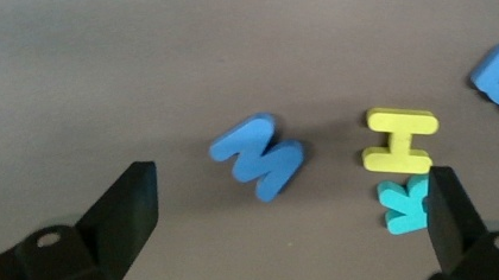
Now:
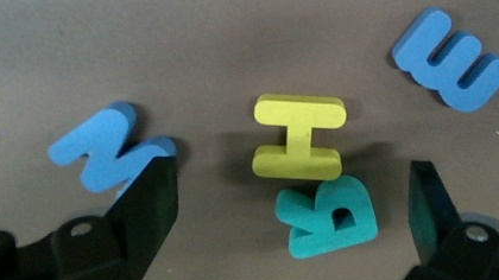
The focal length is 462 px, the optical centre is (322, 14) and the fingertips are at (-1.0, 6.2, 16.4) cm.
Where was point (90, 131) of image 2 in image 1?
[243, 135]
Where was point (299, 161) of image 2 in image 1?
[400, 158]
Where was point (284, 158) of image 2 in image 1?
[389, 156]
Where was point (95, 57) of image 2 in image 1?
[249, 79]
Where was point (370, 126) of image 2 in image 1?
[452, 132]
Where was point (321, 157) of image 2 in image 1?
[416, 156]
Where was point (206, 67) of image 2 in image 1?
[332, 86]
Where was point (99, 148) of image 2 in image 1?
[248, 148]
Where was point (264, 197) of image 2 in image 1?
[369, 186]
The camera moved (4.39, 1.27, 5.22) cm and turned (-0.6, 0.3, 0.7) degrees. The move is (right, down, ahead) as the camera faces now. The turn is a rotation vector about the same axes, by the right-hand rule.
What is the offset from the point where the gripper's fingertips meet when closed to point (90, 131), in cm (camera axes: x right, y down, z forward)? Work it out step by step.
In image 1: (243, 135)
Lens distortion: small
Without the rotation = (243, 135) rotated by (0.6, -0.3, -0.7) degrees = (242, 131)
Shift in x = 242 − 90 = 152 px
Pixels from centre = 242 − 322 = -80 px
Depth = (focal length × move right − pixels from centre × move ahead) / shift = (462 × 4.39 − (-80) × 5.22) / 152 = (2028.18 − (-417.6)) / 152 = 2445.78 / 152 = 16.1 cm
Right of the camera = (x − centre x) × depth / focal length = (90 − 322) × 16.1 / 462 = -8.1 cm
Down from the camera = (y − centre y) × depth / focal length = (131 − 14) × 16.1 / 462 = 4.1 cm
Offset = (right, down, depth) − fingertips = (-8.1, 4.1, 16.1) − (-1.0, 6.2, 16.4) = (-7.1, -2.1, -0.3) cm
Between the fingers? no
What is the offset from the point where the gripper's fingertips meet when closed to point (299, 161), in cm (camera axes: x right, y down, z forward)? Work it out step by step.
In image 1: (400, 158)
Lens distortion: small
Without the rotation = (400, 158) rotated by (0.6, -0.3, -0.7) degrees = (399, 152)
Shift in x = 399 − 299 = 100 px
Pixels from centre = 399 − 322 = 77 px
Depth = (focal length × move right − pixels from centre × move ahead) / shift = (462 × 4.39 − 77 × 5.22) / 100 = (2028.18 − 401.94) / 100 = 1626.24 / 100 = 16.3 cm
Right of the camera = (x − centre x) × depth / focal length = (299 − 322) × 16.3 / 462 = -0.8 cm
Down from the camera = (y − centre y) × depth / focal length = (161 − 14) × 16.3 / 462 = 5.2 cm
Offset = (right, down, depth) − fingertips = (-0.8, 5.2, 16.3) − (-1.0, 6.2, 16.4) = (0.2, -1.0, -0.1) cm
Between the fingers? maybe
